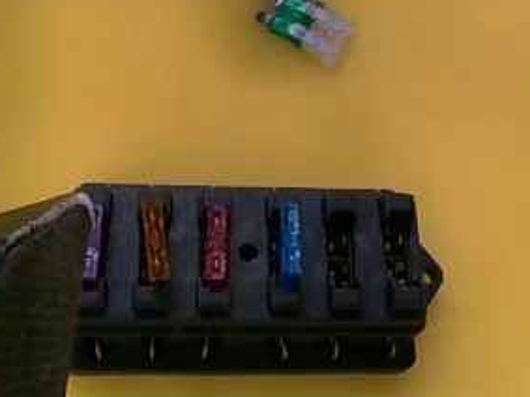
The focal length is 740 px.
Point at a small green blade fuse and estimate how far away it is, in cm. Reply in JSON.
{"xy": [302, 21], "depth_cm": 23.6}
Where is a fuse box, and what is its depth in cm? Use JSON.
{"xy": [206, 279], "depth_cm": 16.9}
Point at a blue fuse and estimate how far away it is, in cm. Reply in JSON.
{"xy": [289, 212], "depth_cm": 17.6}
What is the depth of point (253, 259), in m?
0.179
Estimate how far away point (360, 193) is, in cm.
18.9
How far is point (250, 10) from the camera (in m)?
0.240
